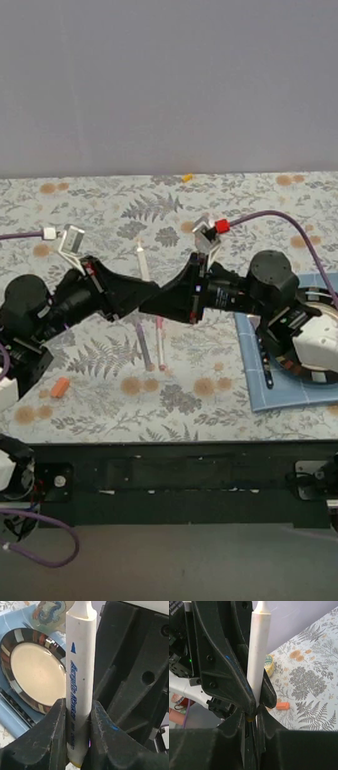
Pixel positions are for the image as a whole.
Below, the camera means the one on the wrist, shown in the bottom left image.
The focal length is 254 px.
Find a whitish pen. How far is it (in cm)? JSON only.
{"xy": [78, 647], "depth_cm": 10.2}
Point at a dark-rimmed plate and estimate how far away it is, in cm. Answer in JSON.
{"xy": [33, 666], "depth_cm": 55.0}
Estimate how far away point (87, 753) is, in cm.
13.3
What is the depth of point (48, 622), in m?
0.62
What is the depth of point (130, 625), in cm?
16.9
